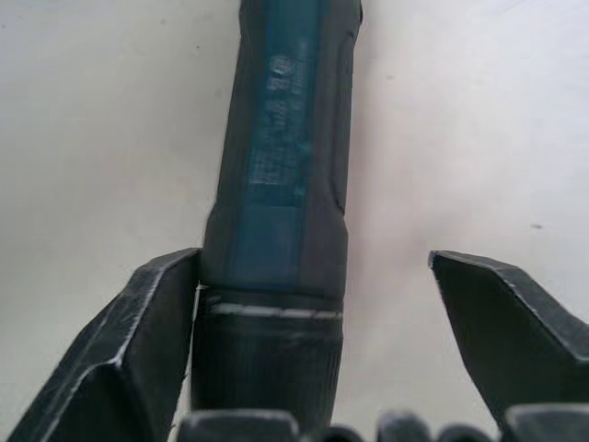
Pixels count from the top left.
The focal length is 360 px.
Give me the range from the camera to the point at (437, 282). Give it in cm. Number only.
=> 9.7
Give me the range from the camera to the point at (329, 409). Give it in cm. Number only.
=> 8.7
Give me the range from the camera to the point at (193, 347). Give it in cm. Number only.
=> 8.1
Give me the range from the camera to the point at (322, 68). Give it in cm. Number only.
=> 9.3
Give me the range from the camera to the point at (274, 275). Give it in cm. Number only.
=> 7.8
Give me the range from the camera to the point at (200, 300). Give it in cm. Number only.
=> 8.4
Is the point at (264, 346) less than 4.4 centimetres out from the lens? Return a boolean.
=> false
